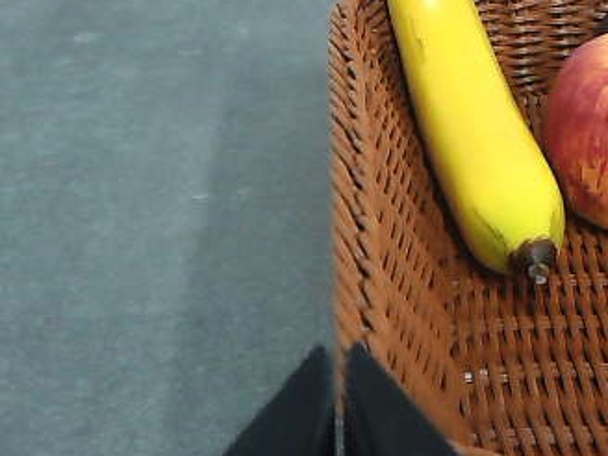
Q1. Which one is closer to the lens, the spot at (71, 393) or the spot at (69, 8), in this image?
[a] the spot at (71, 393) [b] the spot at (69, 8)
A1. a

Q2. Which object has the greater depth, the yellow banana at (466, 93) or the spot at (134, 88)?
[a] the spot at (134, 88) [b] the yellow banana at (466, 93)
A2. a

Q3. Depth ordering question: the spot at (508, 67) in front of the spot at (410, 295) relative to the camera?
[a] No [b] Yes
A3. a

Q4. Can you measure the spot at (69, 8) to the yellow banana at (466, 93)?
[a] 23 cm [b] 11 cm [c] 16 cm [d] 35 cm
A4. d

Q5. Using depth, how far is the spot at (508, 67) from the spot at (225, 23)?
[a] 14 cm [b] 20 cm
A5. b

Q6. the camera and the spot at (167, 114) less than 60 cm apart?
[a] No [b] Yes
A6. b

